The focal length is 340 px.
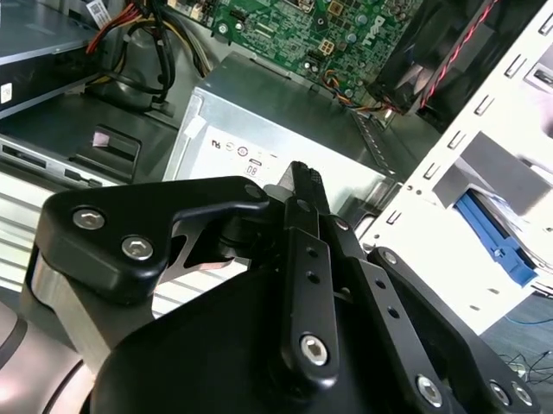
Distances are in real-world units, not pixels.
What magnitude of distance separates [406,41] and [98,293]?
0.26 metres

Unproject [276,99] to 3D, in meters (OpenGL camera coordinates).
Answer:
(0.000, 0.078, -0.253)

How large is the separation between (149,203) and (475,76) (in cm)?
18.1

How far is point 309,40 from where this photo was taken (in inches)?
12.05

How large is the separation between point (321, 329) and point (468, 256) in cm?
46.5

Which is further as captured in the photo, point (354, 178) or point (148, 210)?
point (354, 178)

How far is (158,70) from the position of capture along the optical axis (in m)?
0.34

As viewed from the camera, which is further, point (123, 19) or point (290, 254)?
point (123, 19)

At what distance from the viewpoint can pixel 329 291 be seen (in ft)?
0.26

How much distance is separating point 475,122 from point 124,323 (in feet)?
0.64

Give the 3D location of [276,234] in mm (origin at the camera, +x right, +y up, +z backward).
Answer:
(0, -10, -112)

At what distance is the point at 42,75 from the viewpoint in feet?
0.80

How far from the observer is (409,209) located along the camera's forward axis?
0.22m

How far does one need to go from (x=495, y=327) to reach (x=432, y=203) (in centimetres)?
171.7

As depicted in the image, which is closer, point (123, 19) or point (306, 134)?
point (306, 134)

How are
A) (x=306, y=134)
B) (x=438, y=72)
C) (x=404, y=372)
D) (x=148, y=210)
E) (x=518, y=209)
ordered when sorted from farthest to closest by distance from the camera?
(x=518, y=209), (x=306, y=134), (x=438, y=72), (x=148, y=210), (x=404, y=372)

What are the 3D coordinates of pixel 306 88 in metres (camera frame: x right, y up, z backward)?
(0.031, 0.118, -0.344)

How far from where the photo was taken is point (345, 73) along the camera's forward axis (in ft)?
1.05

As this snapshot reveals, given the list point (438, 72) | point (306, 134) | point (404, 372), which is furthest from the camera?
point (306, 134)

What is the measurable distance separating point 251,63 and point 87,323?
0.30 meters

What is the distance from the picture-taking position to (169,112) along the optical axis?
35.6 cm

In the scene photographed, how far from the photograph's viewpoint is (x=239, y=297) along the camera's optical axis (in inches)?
3.09

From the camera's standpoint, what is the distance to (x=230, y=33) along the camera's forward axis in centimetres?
30.6
